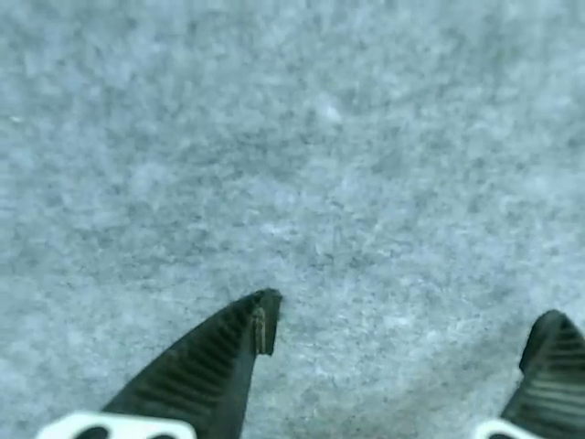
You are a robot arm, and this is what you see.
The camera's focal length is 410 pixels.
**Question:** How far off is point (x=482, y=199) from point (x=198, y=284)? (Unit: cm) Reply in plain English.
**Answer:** Going straight from point (x=198, y=284) to point (x=482, y=199) covers 8 cm.

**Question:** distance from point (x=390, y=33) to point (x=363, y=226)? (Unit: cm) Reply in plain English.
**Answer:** Straight-line distance, point (x=390, y=33) to point (x=363, y=226): 5 cm.

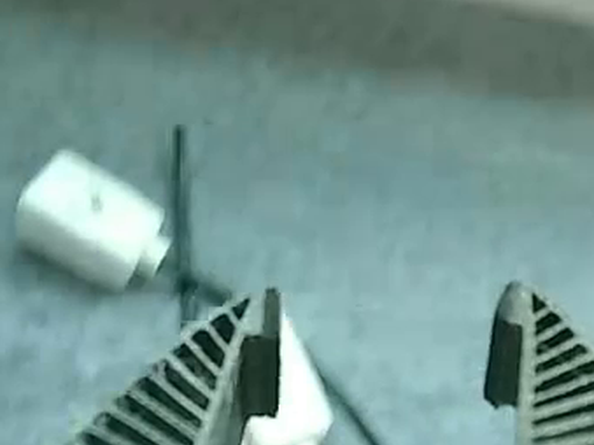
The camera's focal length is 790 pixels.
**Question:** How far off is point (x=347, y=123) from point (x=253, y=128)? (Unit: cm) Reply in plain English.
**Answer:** Going straight from point (x=253, y=128) to point (x=347, y=123) covers 6 cm.

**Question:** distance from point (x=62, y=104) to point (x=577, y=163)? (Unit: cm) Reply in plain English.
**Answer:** Straight-line distance, point (x=62, y=104) to point (x=577, y=163): 31 cm.

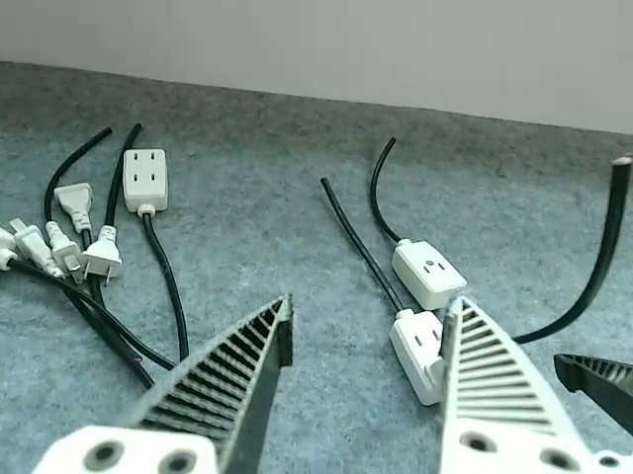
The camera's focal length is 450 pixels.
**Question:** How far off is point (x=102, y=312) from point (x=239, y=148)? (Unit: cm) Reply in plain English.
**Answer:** Going straight from point (x=239, y=148) to point (x=102, y=312) covers 19 cm.

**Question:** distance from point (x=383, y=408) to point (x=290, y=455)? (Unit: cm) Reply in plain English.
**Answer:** Straight-line distance, point (x=383, y=408) to point (x=290, y=455): 6 cm.

